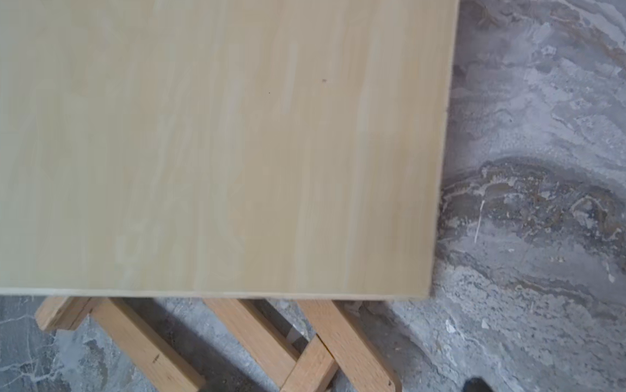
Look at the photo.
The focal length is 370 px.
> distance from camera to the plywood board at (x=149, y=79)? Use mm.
167
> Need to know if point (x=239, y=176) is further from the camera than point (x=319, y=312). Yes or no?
No.
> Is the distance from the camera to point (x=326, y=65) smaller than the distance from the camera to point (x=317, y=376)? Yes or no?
Yes.
